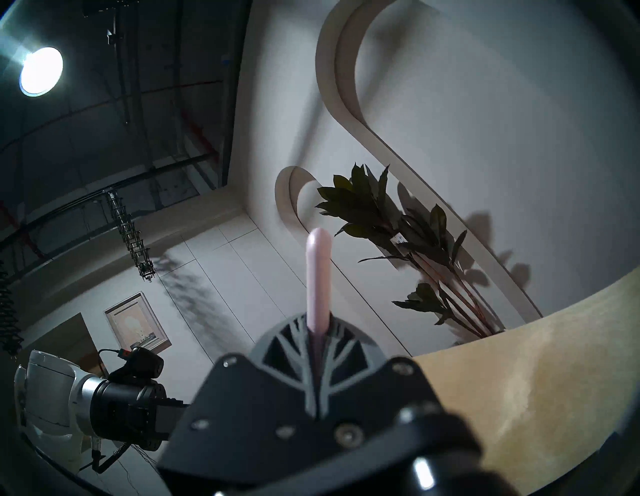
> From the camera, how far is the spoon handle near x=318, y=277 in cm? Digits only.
10
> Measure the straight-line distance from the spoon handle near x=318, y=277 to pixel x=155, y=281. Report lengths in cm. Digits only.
268
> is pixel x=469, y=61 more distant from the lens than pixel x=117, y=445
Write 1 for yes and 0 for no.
0
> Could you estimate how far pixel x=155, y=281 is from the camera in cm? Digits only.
225
